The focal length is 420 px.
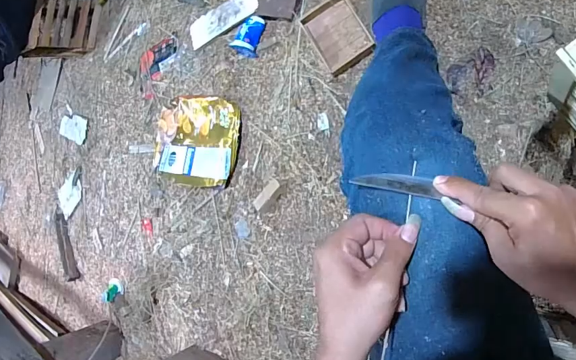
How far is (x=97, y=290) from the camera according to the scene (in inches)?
52.50

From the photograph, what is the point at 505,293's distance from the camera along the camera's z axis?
1.169 feet

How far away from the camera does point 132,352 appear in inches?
46.93

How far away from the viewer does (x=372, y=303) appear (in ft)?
1.000

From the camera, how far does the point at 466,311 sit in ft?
1.118

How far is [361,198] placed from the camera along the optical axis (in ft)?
1.222

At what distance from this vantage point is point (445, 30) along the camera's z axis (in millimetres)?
770

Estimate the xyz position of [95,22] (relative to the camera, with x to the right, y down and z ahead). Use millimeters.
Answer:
(-787, -608, 1409)

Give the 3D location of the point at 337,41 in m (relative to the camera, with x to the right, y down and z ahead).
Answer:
(0.093, -0.301, 0.874)

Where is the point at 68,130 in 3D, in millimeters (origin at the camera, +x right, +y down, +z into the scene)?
(-874, -218, 1456)

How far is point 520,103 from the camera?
2.275 ft

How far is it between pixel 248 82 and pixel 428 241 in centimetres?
76.6

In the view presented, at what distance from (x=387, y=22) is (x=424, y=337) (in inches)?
23.25

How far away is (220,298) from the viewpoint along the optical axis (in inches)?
40.43
